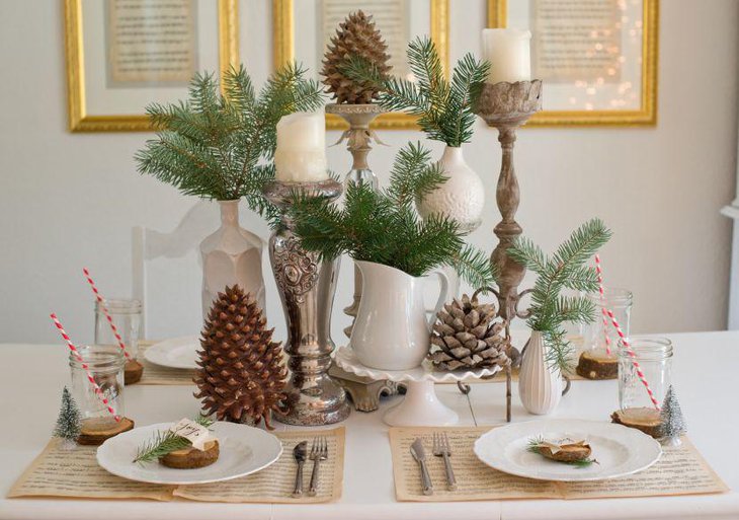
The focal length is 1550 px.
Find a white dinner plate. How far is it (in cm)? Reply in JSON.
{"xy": [598, 435], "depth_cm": 234.8}
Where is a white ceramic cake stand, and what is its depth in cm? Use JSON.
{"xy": [415, 389], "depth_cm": 247.1}
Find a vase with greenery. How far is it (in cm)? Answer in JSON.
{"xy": [227, 162], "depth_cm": 261.3}
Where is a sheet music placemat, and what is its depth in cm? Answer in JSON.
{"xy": [502, 485], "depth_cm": 221.5}
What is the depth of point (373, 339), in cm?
241.9
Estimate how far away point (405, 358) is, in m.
2.41
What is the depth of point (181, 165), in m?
2.59
